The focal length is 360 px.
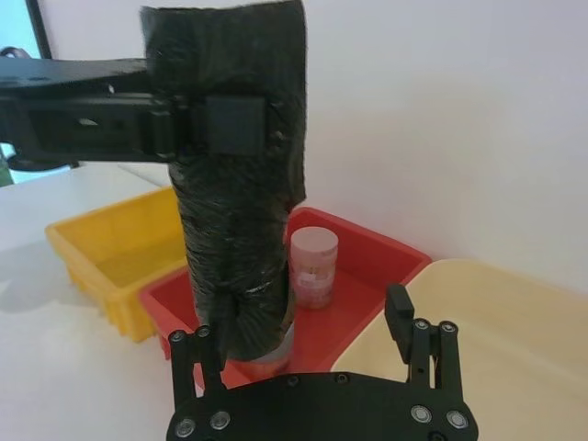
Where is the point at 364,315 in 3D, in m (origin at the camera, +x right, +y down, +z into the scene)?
(0.074, 0.103, 0.389)

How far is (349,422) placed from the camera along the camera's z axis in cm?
8.8

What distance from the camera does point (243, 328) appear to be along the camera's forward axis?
174 millimetres

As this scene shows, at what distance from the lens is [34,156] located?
4.93 inches

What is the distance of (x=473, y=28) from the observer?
0.30 meters

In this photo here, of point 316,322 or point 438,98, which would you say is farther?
point 316,322

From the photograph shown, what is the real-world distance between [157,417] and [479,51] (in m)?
0.40

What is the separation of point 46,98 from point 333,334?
1.039 feet

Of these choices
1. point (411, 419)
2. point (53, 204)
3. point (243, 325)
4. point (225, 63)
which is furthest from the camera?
point (53, 204)

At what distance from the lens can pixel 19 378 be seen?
1.053 feet

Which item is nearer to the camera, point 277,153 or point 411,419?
point 411,419

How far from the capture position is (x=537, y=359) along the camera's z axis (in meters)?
0.35

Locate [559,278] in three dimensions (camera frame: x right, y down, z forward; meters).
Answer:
(0.241, 0.054, 0.327)

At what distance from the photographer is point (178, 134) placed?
131 mm

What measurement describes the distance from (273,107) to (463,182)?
0.28 meters

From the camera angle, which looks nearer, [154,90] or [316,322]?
[154,90]

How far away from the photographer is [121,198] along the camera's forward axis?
622mm

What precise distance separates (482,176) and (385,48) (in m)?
0.15

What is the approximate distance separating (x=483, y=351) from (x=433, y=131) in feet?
0.73

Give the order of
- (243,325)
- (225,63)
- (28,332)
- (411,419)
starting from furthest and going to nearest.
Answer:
(28,332), (243,325), (225,63), (411,419)

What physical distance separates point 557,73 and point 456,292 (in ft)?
0.71

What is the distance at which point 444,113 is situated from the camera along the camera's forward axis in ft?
1.11

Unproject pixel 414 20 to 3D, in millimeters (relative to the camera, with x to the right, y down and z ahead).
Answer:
(107, -180, 322)
